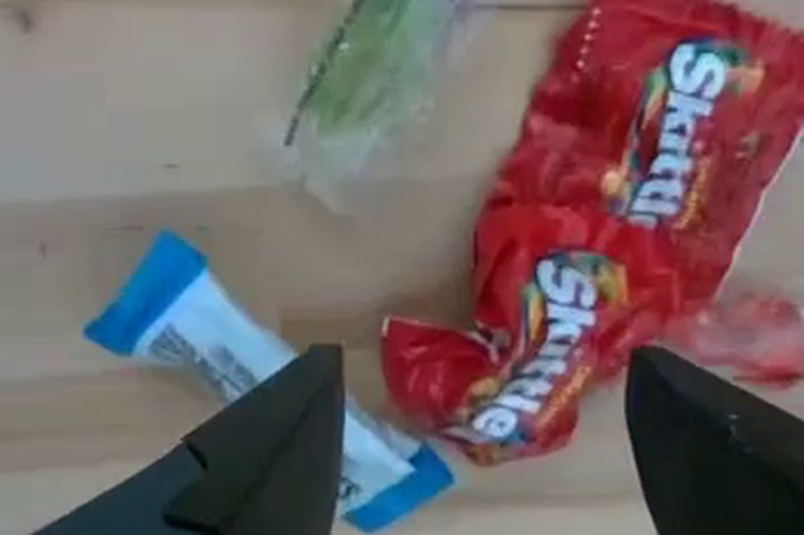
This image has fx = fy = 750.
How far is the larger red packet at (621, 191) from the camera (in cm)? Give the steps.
Physical size ≈ 12.1 cm
Edge pixels: (465, 448), (734, 7)
Apparent size = √((734 - 465)² + (448 - 7)²) = 517 px
Depth = focal length × physical size / apparent size = 750 × 12.1 / 517 = 17.6 cm
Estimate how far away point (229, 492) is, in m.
0.066
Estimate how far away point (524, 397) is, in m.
0.174
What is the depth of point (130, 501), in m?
0.064
